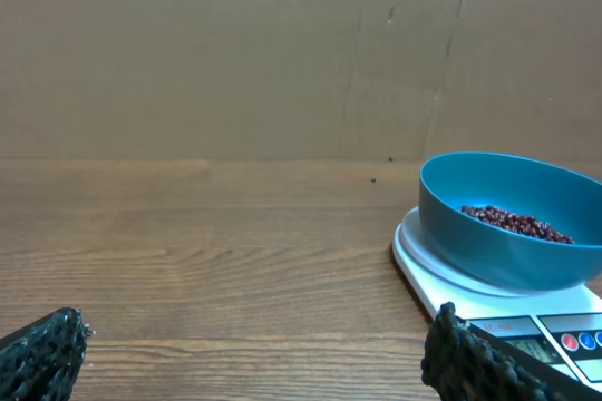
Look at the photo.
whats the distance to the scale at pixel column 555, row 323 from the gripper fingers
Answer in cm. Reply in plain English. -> From the end effector fingertips to the scale at pixel column 555, row 323 it is 31.8 centimeters.
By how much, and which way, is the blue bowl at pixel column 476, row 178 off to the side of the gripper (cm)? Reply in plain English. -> The TCP must translate sideways to align with the blue bowl at pixel column 476, row 178, by 23.8 centimeters to the right.
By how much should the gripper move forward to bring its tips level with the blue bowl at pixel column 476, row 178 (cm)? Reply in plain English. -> Only counting the approach direction, the blue bowl at pixel column 476, row 178 is forward of the fingertip plane by 29.8 centimeters.
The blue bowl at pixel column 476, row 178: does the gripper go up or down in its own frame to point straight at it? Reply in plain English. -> In the gripper's own frame, pointing straight at the blue bowl at pixel column 476, row 178 requires the gripper to move down.
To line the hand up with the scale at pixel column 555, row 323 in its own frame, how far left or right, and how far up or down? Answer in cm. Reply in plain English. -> The alignment correction needed for the scale at pixel column 555, row 323 in the end effector's frame is 24.0 centimeters to the right and 14.6 centimeters down.
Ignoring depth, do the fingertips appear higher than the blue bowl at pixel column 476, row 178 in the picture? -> No.
